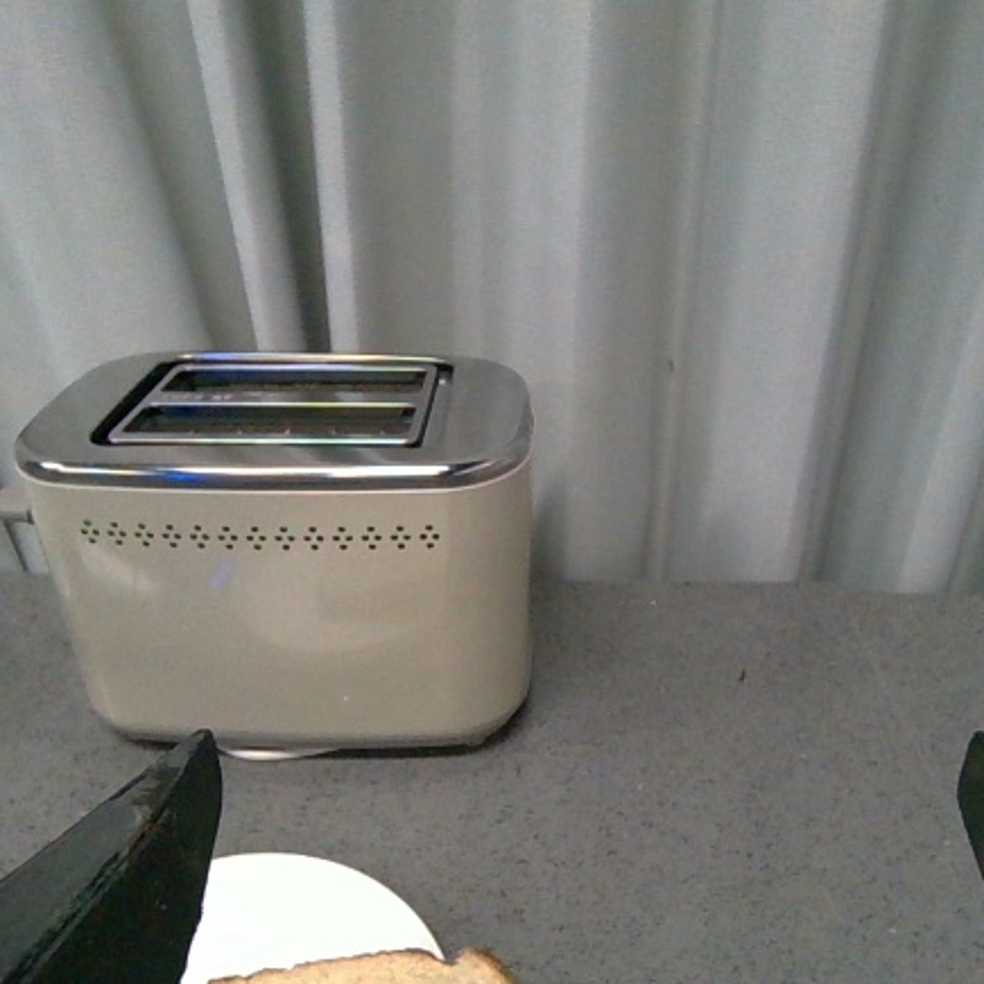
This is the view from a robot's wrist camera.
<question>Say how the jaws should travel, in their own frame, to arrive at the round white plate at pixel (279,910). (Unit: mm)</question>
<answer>left 108, down 274 and forward 195</answer>
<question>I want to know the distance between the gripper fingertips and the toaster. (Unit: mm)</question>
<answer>333</answer>
